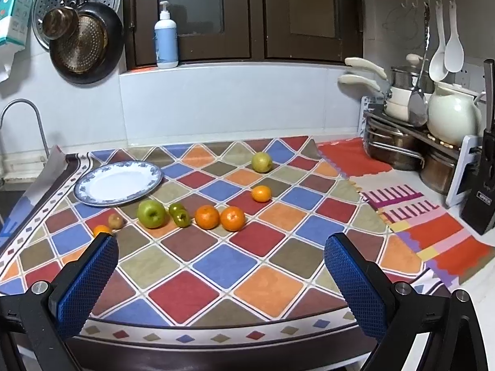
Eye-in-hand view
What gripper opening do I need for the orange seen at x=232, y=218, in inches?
Roughly 1.6 in.

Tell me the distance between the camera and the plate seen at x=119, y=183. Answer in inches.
Roughly 22.1 in.

